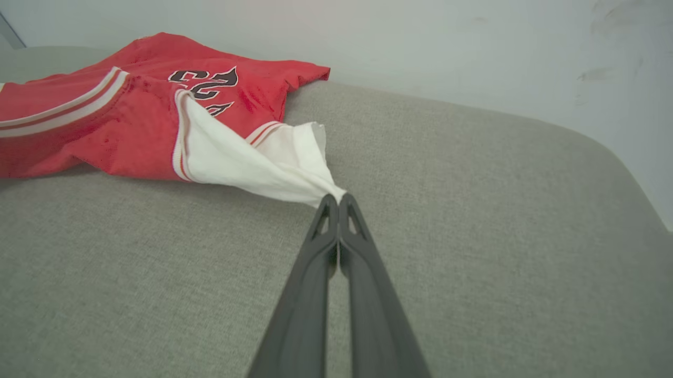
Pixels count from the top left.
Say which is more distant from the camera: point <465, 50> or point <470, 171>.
point <465, 50>

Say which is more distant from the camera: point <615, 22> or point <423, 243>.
point <615, 22>

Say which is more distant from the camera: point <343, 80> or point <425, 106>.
point <343, 80>

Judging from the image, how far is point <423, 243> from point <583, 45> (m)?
0.462

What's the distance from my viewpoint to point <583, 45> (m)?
0.385

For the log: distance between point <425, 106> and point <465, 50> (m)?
0.191

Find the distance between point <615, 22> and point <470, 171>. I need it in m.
0.379

